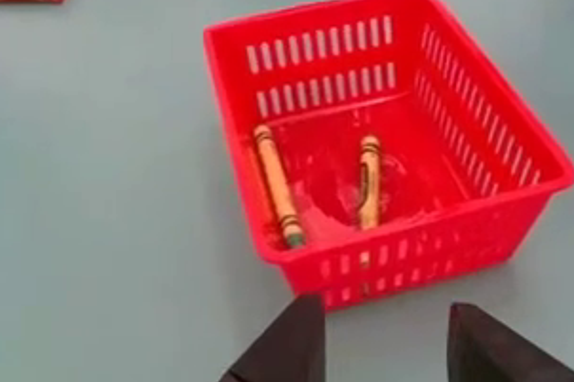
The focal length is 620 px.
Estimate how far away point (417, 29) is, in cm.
31.2
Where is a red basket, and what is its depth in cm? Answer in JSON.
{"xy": [381, 128], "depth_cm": 32.2}
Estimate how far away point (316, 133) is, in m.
0.322
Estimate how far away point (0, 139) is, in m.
0.344
